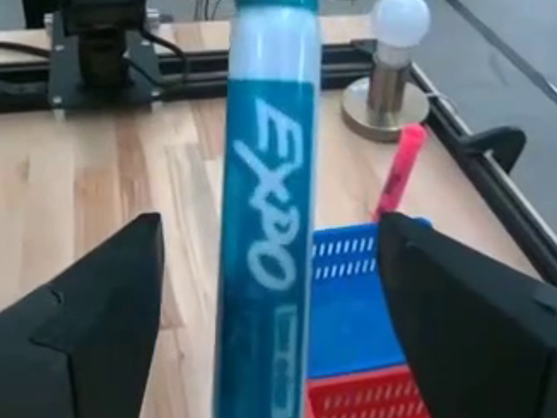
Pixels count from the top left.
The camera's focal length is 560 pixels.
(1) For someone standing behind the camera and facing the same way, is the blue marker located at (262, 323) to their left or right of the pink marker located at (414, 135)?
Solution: left
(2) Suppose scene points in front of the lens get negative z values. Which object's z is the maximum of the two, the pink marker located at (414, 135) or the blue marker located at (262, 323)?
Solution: the blue marker
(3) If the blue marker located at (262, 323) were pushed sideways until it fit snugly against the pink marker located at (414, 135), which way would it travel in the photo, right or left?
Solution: right
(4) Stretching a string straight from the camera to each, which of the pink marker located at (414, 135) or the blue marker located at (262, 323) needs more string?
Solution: the pink marker
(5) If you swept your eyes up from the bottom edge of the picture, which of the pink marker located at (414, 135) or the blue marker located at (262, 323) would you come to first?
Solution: the blue marker
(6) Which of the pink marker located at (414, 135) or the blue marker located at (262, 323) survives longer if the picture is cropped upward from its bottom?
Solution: the pink marker
